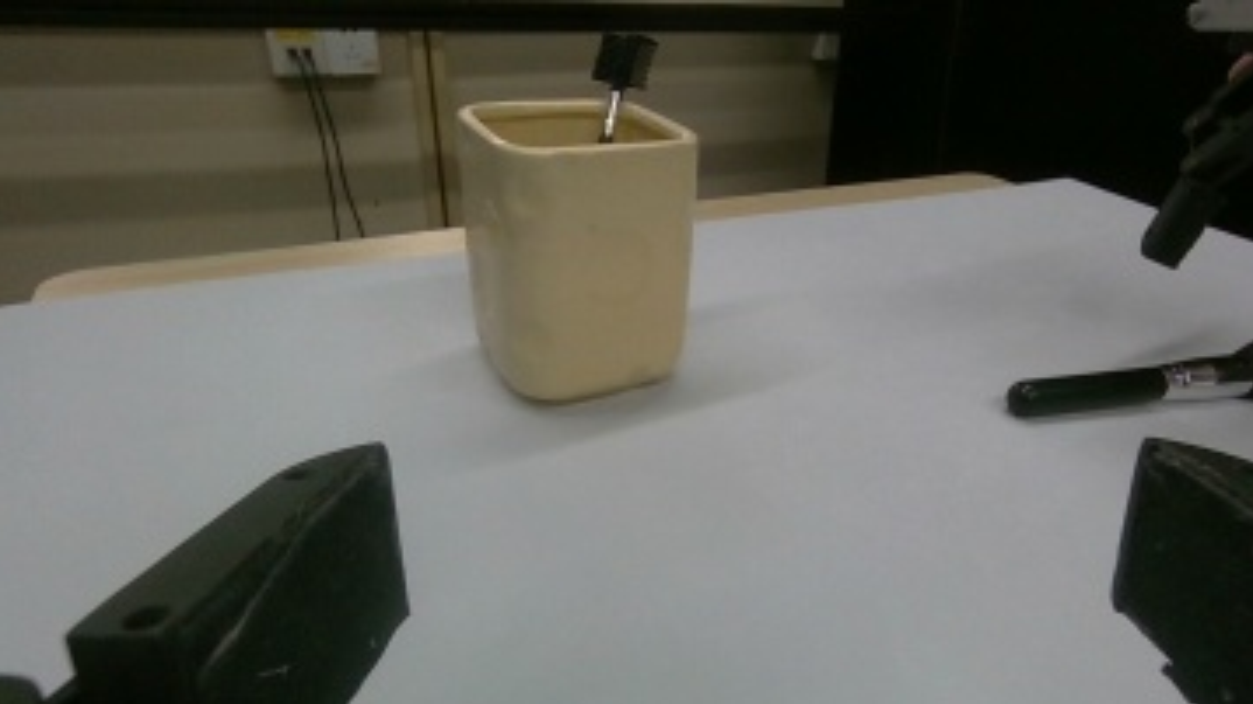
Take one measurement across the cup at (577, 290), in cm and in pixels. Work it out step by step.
True size ≈ 13.2 cm
Edges: (577, 103), (577, 397)
Size in the image = 397 - 103 = 294 px
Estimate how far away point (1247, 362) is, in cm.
36.6
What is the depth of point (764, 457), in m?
0.307
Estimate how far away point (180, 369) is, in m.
0.334
